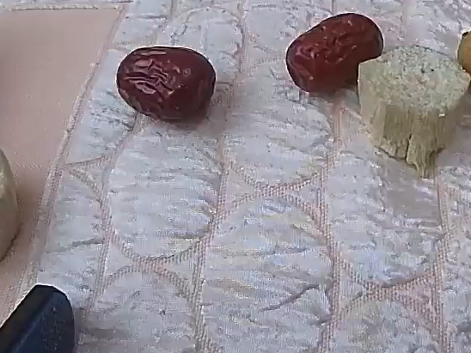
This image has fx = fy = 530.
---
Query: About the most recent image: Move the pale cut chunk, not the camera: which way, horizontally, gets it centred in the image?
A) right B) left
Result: B)
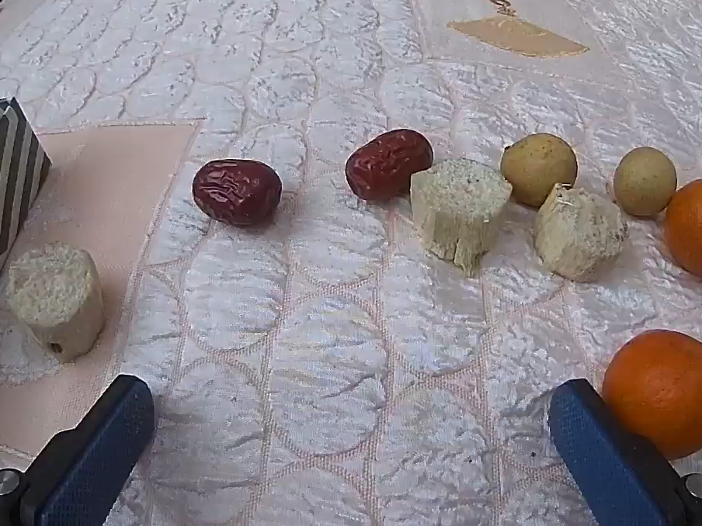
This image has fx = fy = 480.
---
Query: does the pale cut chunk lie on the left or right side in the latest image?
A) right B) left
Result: A)
